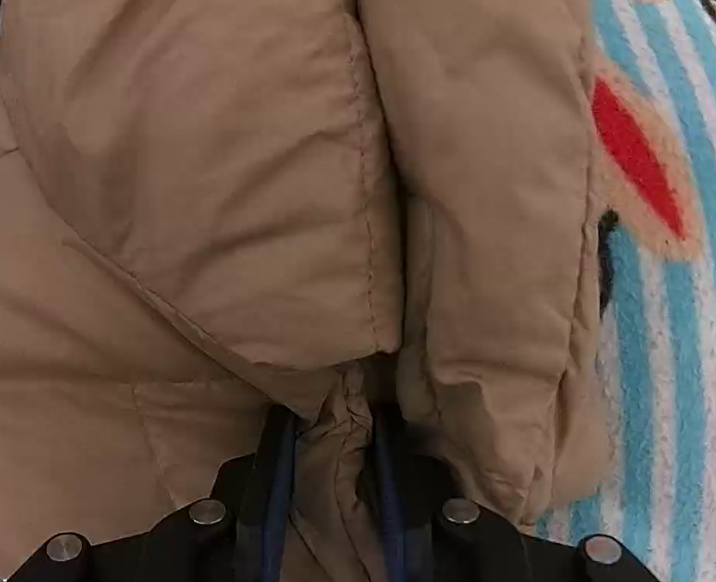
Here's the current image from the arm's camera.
Give an estimate of the distance between the spot at pixel (144, 59) and the spot at pixel (525, 168). [mm] A rough figure will do.
Looks like 79mm.

Need depth of the spot at pixel (144, 199) from the camera. [mm] A rough figure will do.
Maybe 92mm.

For this image, determine the depth of the spot at pixel (543, 222). [mm] A rough figure will do.
It's roughly 74mm from the lens.

What is the true 3D distance from the spot at pixel (602, 91) to the spot at pixel (696, 505) (mm)? A rough figure will do.
The distance is about 114mm.

Give an estimate of the distance between the spot at pixel (234, 479) and the spot at pixel (543, 222). [mm] A rough figure will do.
About 72mm, straight-line.

Camera-to-spot at pixel (602, 91) range (mm)? A rough figure will do.
About 114mm from the camera.

